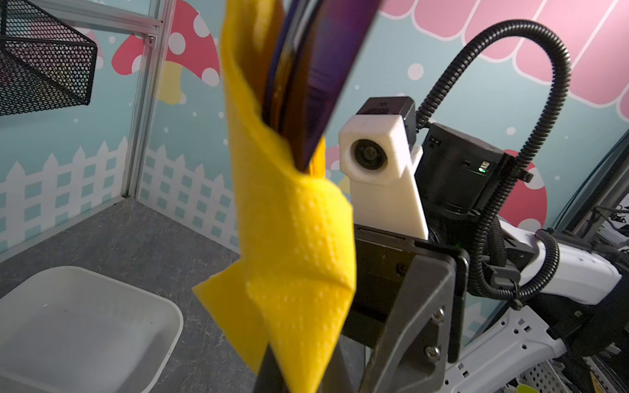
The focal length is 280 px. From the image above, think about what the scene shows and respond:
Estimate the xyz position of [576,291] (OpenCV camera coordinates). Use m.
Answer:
(0.320, 0.107, 0.375)

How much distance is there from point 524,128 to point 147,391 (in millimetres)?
776

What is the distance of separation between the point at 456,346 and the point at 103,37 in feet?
2.374

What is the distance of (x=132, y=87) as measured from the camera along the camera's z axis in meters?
0.653

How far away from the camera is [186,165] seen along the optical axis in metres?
0.754

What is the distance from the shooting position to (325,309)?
0.065 m

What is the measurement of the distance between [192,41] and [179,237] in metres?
0.454

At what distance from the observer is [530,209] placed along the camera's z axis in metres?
0.652

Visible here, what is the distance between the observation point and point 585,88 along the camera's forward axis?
0.553 meters

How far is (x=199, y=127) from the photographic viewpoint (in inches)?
27.86

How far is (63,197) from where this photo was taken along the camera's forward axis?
1.996 ft

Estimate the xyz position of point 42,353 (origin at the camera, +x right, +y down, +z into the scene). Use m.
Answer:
(-0.400, 0.214, 0.422)

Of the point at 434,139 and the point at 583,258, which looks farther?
the point at 583,258

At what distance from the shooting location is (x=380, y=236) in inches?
7.43

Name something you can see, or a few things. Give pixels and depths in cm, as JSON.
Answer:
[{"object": "white tray", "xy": [66, 340], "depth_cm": 44.7}]

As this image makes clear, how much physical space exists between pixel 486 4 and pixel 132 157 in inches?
34.91

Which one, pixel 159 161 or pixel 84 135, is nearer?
pixel 84 135

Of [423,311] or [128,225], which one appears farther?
[128,225]
